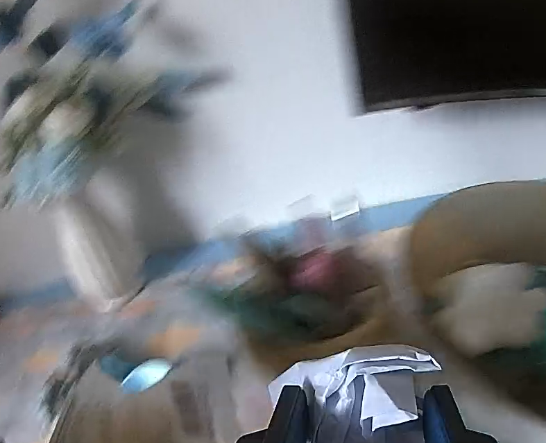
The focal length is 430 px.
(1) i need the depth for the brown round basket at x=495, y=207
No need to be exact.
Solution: 37 centimetres
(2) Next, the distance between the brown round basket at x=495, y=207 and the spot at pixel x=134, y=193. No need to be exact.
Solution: 44 centimetres
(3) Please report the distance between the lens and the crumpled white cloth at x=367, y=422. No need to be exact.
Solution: 10 centimetres
